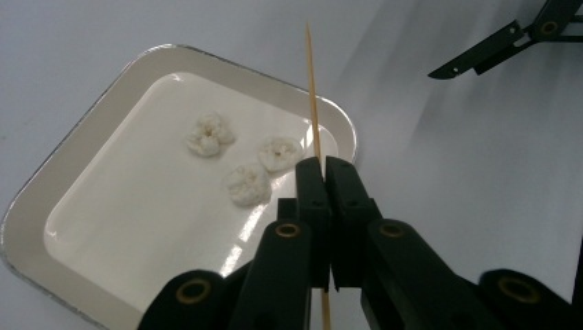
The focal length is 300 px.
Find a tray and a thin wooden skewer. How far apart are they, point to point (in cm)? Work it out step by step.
Tray: at (124, 217), depth ≈ 16.5 cm
Thin wooden skewer: at (308, 39), depth ≈ 20.9 cm
Offset across the image ≈ 15.8 cm
Depth offset = 20.9 − 16.5 = 4.4 cm
Total distance = √(offset across the image² + depth offset²) = √(15.8² + 4.4²) = 16.4 cm
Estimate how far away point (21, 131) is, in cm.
19.1
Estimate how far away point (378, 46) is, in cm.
20.8
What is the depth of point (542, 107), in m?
0.185
